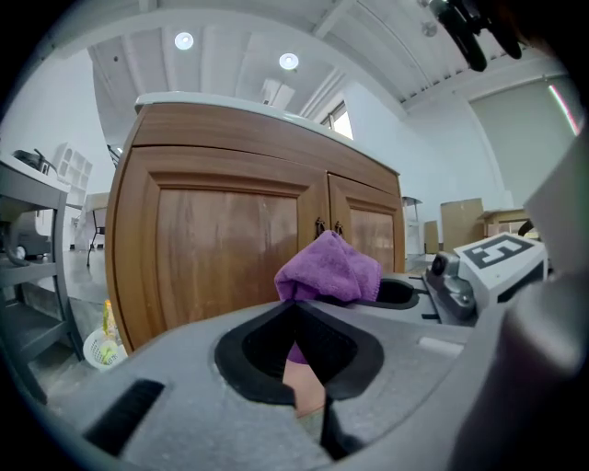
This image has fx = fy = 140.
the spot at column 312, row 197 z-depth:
0.20 m
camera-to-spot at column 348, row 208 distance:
0.23 m
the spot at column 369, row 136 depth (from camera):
2.40 m
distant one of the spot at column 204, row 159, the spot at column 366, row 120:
the spot at column 366, row 120
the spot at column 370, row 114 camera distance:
2.27 m
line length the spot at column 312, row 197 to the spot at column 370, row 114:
3.63 m
